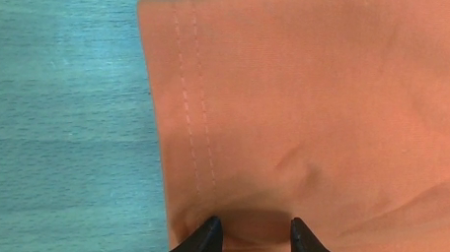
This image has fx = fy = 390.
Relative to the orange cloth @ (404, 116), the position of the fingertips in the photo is lower.
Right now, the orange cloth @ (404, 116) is 3 inches from the gripper tips.
